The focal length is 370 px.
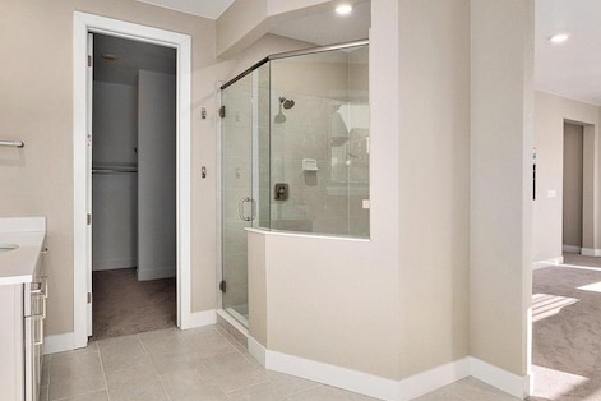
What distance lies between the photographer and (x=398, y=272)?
7.01ft

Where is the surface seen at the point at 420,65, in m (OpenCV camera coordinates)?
(0.71, -0.80, 2.23)

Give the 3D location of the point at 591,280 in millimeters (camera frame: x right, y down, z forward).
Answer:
(3871, 1062, 5136)

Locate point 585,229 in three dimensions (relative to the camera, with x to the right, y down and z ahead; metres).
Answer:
(5.27, 0.53, 7.13)

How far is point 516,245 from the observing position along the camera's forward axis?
7.38 ft

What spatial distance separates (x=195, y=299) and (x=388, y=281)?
187 centimetres

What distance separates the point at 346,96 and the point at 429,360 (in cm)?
185

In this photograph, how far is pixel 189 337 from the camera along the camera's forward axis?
3037 mm

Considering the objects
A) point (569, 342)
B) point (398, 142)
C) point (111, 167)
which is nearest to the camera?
point (398, 142)

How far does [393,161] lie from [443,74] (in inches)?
27.3

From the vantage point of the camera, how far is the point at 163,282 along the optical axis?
16.1ft

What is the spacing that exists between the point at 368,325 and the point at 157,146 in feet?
13.8

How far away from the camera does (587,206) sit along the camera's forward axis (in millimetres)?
7070

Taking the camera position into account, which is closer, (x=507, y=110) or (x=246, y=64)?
(x=507, y=110)

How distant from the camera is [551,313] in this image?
12.2ft

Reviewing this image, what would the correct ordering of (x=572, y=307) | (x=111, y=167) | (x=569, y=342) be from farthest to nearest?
(x=111, y=167) → (x=572, y=307) → (x=569, y=342)

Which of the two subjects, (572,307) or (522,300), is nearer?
(522,300)

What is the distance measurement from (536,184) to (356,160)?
15.5 ft

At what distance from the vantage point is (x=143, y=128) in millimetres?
5149

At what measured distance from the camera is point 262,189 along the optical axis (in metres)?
2.90

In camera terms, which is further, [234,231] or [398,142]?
[234,231]

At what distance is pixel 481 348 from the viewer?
2.43 meters

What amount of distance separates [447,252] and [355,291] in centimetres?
64
